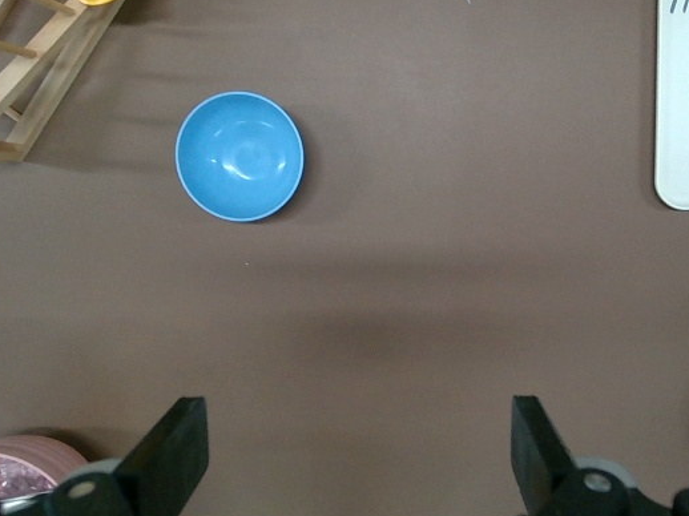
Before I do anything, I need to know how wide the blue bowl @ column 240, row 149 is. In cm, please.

13.3 cm

